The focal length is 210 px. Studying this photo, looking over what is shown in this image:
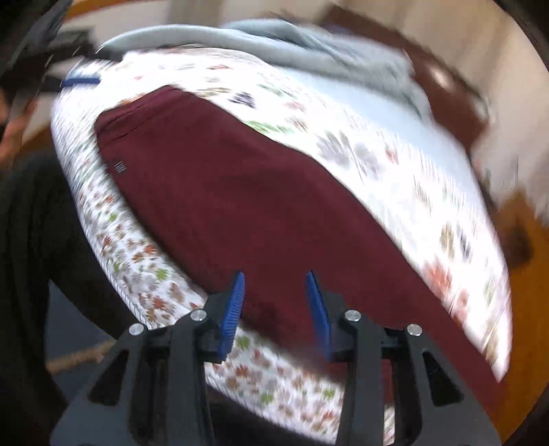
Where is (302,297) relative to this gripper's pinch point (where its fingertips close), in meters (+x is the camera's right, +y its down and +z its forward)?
(0.024, 0.030, 0.056)

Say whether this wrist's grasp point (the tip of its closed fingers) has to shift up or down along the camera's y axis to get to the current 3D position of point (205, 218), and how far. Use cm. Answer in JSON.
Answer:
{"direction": "up", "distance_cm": 4.4}

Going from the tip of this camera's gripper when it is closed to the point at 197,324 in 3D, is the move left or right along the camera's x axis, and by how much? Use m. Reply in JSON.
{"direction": "left", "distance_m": 0.032}

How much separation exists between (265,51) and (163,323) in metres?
0.991

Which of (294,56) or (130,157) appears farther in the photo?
(294,56)

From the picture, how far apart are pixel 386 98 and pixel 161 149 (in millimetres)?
1269

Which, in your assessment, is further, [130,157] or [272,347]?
[130,157]

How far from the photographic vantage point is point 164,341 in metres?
0.065

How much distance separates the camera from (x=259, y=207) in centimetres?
22.5

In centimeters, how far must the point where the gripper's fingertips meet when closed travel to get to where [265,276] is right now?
6.1

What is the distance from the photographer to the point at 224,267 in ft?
0.613

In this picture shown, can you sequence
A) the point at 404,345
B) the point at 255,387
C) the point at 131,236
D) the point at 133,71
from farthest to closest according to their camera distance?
the point at 133,71 > the point at 131,236 > the point at 255,387 > the point at 404,345

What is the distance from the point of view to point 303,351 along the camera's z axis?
16.7 cm

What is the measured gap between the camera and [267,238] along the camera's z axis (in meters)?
0.208

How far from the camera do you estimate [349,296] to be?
0.637ft

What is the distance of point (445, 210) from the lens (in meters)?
0.381

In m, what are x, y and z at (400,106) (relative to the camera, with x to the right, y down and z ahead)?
(0.772, -0.739, 0.984)

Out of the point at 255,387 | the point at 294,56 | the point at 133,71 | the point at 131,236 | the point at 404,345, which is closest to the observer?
the point at 404,345

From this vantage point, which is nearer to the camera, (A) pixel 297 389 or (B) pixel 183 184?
(A) pixel 297 389

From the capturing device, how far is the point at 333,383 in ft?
0.512

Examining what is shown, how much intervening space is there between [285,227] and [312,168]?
4.21 inches

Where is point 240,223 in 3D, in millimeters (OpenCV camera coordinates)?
(-36, -2, 209)

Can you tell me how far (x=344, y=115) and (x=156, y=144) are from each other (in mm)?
525

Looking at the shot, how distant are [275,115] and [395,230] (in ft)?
1.088

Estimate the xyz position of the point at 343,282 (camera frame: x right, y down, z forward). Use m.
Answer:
(0.068, 0.058, 0.201)

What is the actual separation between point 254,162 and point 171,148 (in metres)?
0.113

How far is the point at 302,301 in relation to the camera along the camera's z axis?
0.184m
